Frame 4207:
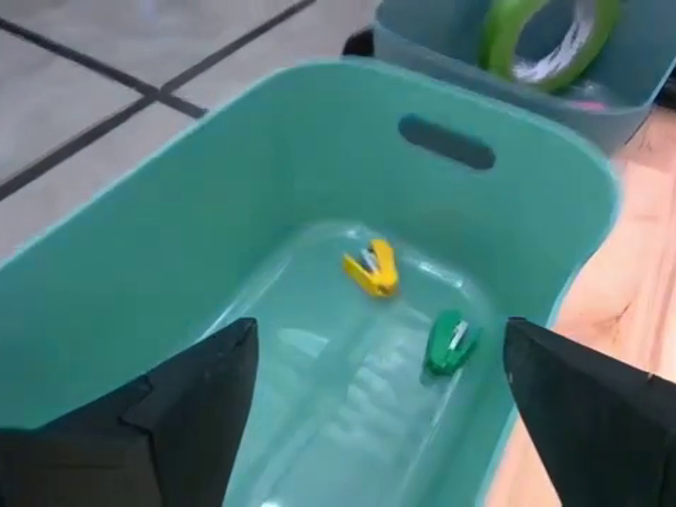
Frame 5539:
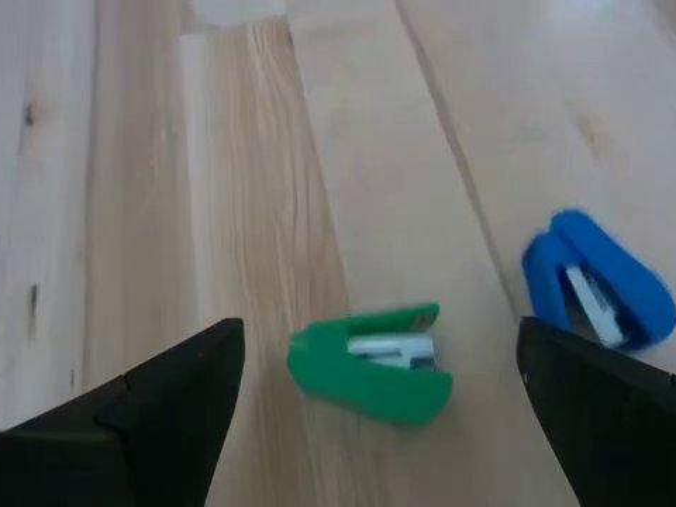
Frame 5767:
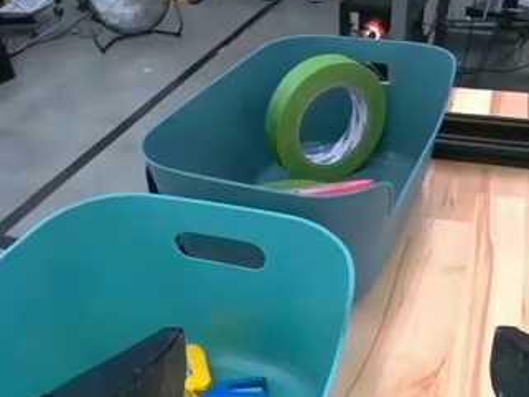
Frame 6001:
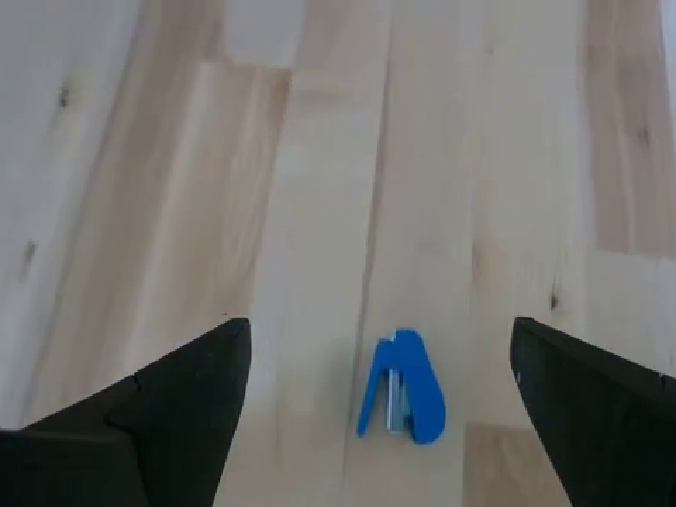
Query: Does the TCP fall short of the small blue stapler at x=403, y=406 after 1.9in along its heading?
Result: No
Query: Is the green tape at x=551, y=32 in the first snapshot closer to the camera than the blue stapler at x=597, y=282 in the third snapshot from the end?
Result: No
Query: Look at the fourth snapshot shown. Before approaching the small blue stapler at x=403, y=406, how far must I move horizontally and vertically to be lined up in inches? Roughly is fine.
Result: 0in to the right / 2in down
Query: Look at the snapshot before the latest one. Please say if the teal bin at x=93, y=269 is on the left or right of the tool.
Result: Left
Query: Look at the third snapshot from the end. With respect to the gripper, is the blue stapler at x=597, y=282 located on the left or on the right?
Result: Right
